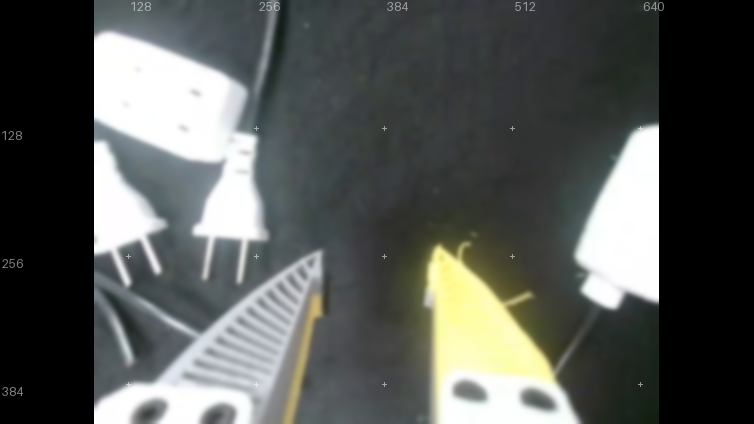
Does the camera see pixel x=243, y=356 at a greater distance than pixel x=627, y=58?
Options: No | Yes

No

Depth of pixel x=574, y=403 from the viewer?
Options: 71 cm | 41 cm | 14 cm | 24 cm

14 cm

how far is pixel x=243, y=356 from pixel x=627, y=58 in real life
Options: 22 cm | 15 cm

15 cm

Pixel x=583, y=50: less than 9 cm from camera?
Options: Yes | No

No

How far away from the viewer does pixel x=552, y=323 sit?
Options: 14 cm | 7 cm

14 cm

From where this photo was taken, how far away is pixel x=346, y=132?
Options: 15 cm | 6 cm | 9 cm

15 cm

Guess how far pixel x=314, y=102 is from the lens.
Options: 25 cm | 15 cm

15 cm

